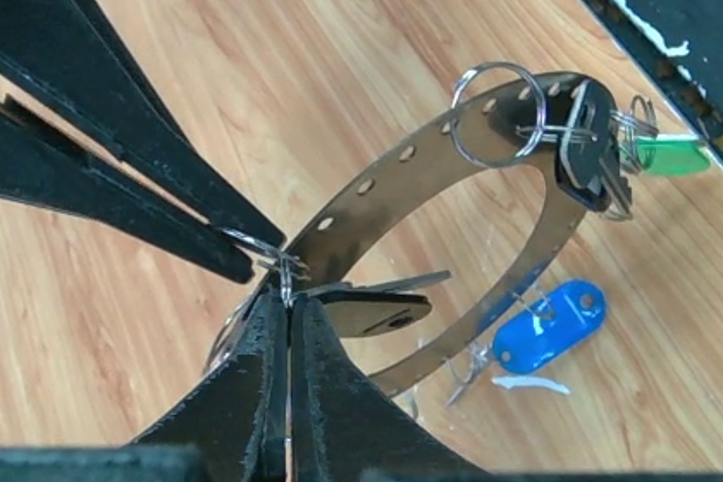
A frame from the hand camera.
Teleop here, how wide is the blue key so I can set the jaws? Report lengths in mm. -> Roughly 22mm.
The blue key is how far from the camera? Report lengths in mm. -> Roughly 292mm from the viewpoint.
Give me a length estimate for the blue key. Report lengths in mm. -> Around 52mm long.
